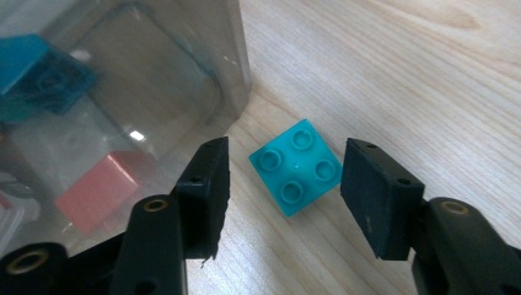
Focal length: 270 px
The width of the teal block at x=295, y=162 is 3.1 centimetres.
The z-distance from the camera to the teal block at x=295, y=162 is 11.7 centimetres.
